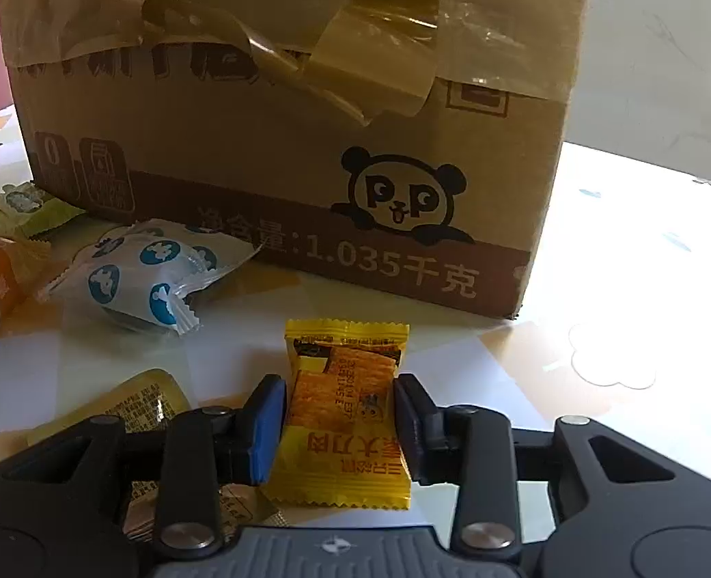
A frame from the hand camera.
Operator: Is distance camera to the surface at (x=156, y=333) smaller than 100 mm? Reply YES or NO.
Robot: NO
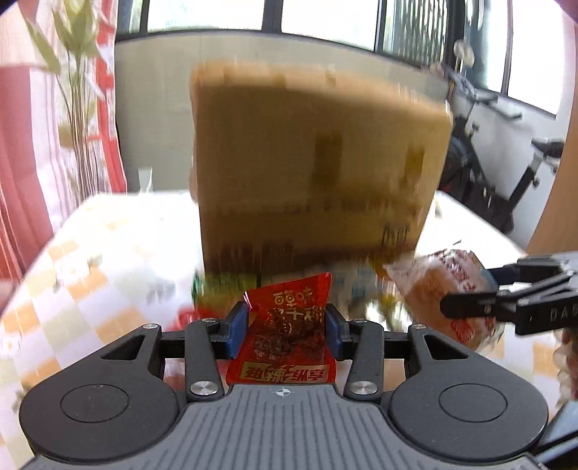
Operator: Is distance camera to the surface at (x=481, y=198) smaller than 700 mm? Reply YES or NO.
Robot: NO
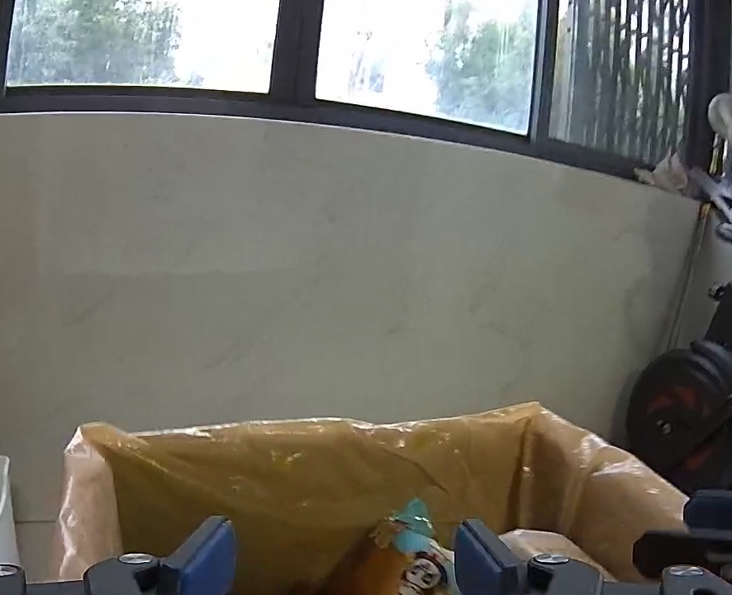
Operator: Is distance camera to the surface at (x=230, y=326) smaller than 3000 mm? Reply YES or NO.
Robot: YES
